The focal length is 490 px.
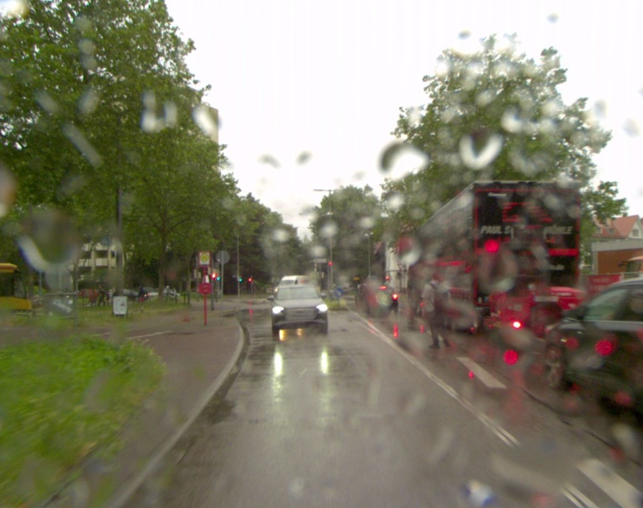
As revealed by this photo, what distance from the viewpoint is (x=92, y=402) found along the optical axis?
5.77m

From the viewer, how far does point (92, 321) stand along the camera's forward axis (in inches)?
846

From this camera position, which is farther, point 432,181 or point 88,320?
point 432,181

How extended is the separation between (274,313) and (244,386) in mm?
7581

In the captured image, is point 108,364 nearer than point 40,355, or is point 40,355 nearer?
point 108,364

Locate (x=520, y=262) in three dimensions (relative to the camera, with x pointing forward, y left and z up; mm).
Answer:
(11699, -4756, -211)

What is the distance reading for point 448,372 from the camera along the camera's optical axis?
30.0 ft

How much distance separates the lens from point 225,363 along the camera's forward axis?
10.6 meters

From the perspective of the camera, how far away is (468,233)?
1218 cm

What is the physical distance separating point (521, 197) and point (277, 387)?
7749 millimetres

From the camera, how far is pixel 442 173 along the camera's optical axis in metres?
26.9

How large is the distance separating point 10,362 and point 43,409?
4.70 metres

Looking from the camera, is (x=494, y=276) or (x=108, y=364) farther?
(x=494, y=276)

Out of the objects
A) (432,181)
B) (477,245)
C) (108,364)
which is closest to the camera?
(108,364)

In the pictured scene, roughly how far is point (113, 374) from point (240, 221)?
3011cm

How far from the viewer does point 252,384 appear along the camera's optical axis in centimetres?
841

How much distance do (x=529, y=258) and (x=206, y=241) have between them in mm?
36669

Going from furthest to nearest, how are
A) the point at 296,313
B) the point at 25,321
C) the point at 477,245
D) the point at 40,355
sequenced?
the point at 25,321 > the point at 296,313 > the point at 477,245 > the point at 40,355

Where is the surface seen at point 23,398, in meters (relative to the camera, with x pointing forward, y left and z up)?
(6.08, 3.69, -1.80)

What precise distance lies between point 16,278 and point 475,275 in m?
26.1

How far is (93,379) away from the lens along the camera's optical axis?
744 cm

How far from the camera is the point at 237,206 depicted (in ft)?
127

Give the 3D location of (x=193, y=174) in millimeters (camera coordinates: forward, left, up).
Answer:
(35872, 9130, 5625)
